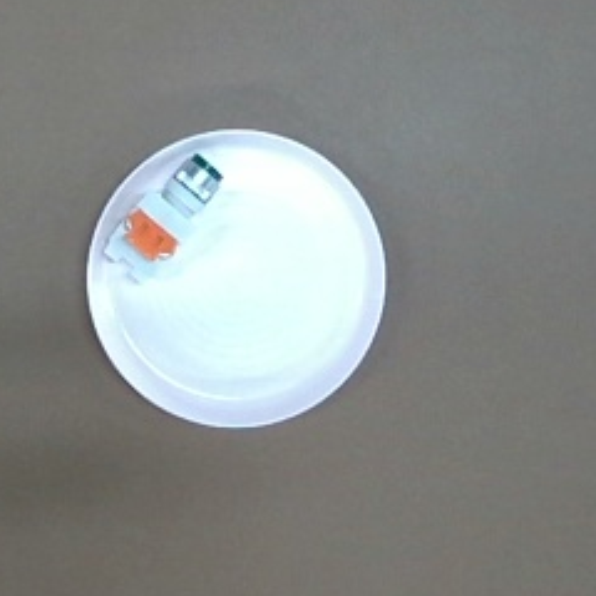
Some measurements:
<question>To pick up the pink plate located at (266, 326), how wide is it across? Measure in inches. Reply in plain English.</question>
<answer>Measured across, the pink plate located at (266, 326) comes to 7.4in.</answer>
